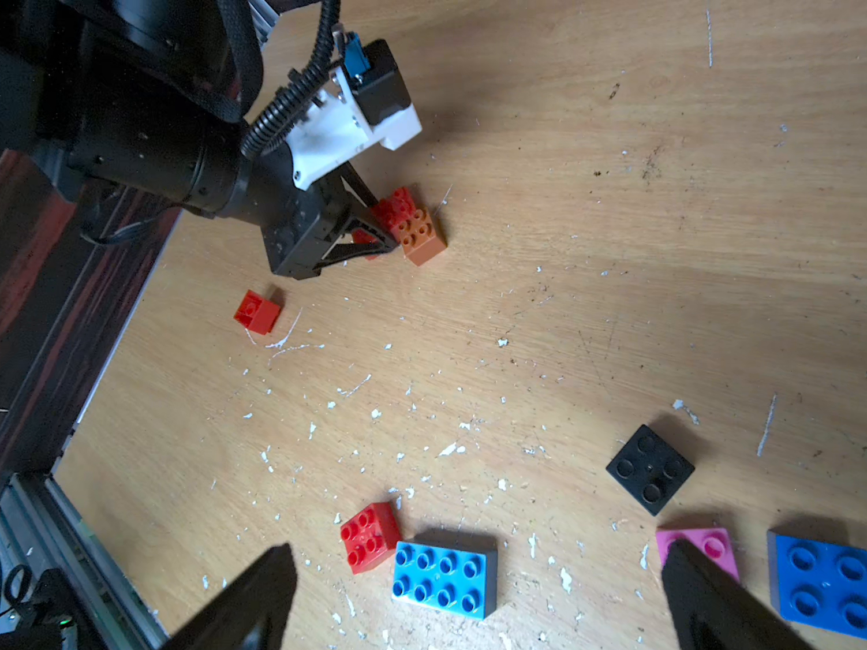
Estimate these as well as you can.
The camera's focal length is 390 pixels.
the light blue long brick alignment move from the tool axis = 2 centimeters left; 13 centimeters down
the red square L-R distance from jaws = 7 centimeters left
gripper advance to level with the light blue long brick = 9 centimeters
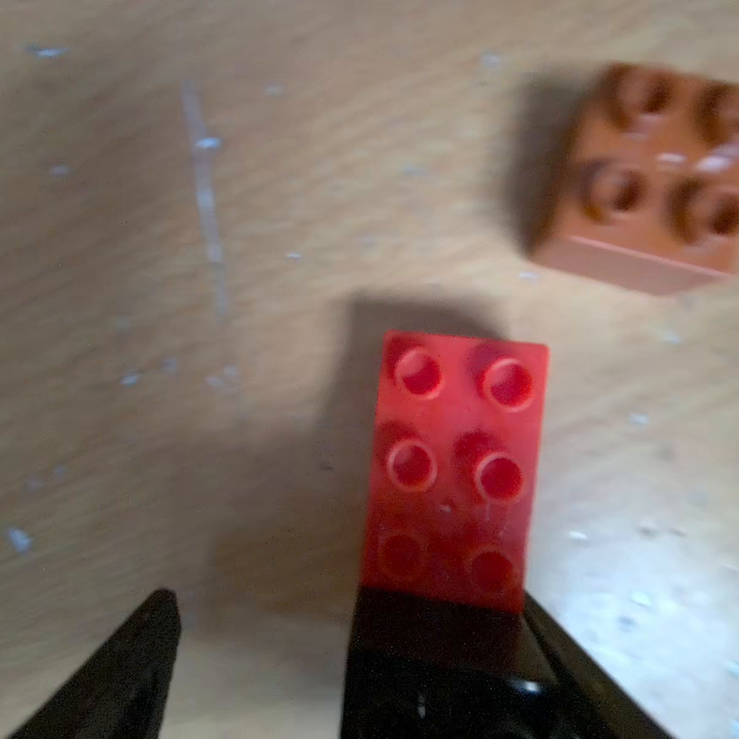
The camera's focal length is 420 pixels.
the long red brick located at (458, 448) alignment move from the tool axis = 2 centimeters right; 4 centimeters up
